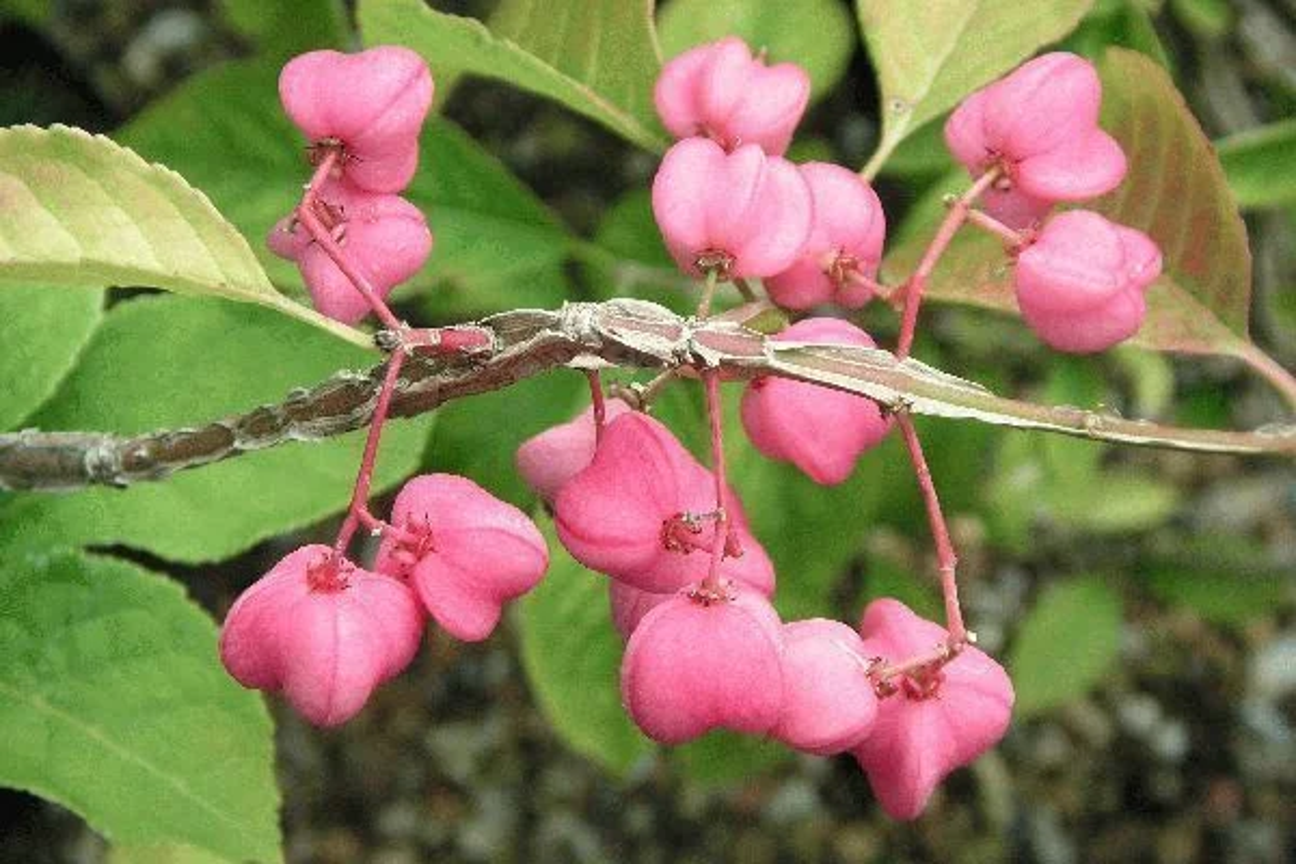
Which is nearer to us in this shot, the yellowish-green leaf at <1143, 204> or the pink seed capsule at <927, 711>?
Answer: pink seed capsule
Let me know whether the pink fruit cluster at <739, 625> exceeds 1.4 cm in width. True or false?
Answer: True
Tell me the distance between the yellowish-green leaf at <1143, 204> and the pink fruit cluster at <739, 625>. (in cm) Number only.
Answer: 5
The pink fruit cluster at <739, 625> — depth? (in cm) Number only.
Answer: 15
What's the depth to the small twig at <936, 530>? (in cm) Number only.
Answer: 15
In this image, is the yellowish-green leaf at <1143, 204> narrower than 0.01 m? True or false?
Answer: False
